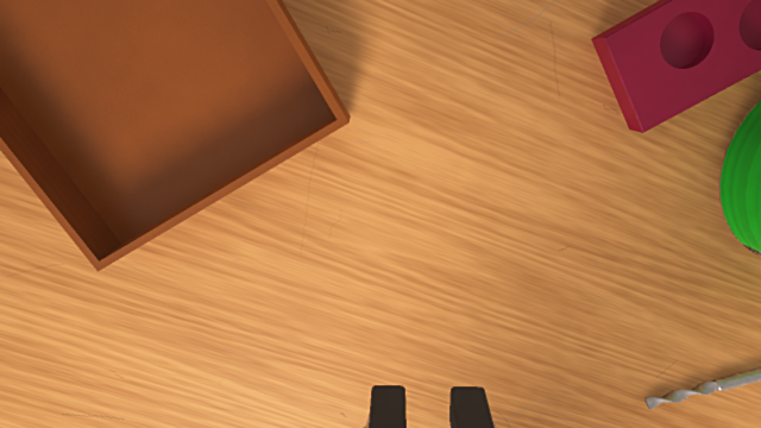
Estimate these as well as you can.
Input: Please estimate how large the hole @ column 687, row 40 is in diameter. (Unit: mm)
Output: 20
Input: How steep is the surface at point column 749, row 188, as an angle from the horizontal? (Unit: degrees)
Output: 90
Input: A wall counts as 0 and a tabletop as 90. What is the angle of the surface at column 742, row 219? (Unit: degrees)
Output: 0
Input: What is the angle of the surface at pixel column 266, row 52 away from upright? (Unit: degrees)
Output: 90
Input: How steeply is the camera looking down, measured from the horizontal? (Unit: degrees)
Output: 74
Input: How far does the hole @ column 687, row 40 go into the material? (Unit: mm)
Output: 6
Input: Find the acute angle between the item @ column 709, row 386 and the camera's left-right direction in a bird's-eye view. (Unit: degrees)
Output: 16
